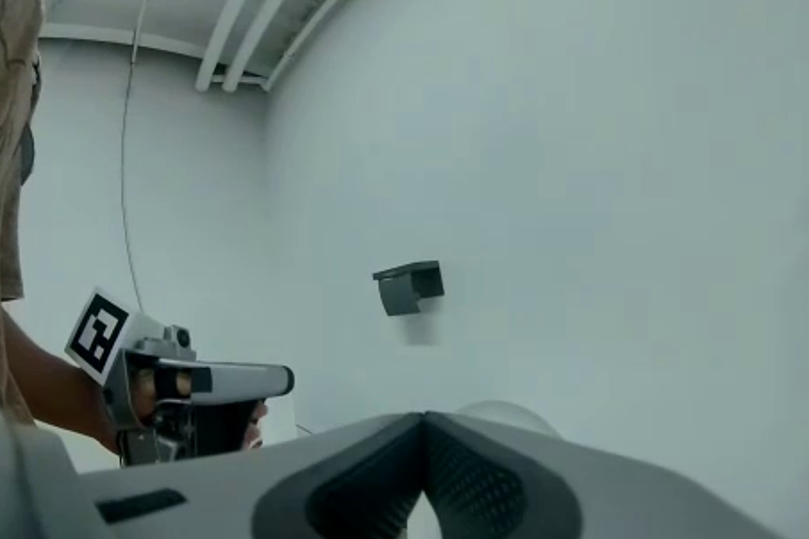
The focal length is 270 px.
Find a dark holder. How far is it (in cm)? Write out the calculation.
Position in the image: (406, 284)
Edge pixels: (382, 296), (442, 281)
Size in the image = √((442 − 382)² + (296 − 281)²) = 62 px
Actual size ≈ 17.4 cm
Distance = focal length × actual size ÷ size in the image = 270 × 17.4 ÷ 62 = 75.8 cm
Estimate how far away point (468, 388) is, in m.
0.711
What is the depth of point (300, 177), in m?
1.191
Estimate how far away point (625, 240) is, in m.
0.455
